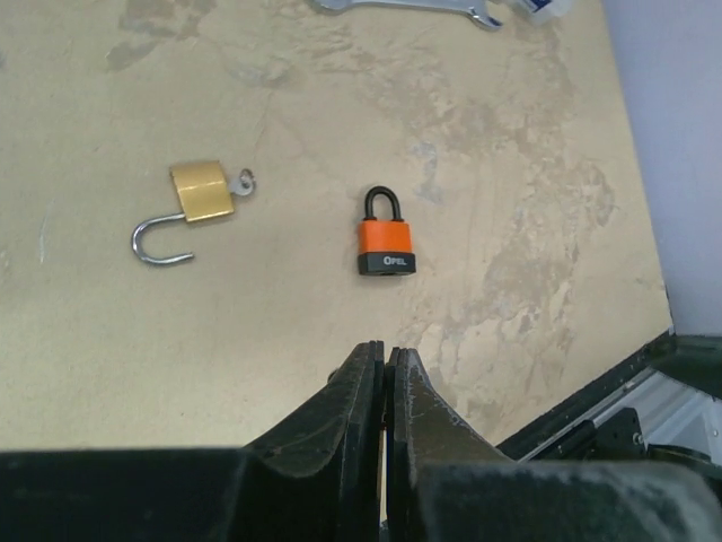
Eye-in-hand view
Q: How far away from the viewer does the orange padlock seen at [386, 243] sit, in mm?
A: It's 382 millimeters away.
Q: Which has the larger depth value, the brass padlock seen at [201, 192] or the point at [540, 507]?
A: The brass padlock seen at [201, 192] is further away.
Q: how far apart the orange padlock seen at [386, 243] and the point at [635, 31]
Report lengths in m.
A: Straight line: 0.511 meters.
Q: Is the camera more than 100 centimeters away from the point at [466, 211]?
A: no
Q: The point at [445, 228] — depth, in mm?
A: That's 438 millimeters.
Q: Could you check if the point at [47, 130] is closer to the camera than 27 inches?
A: yes
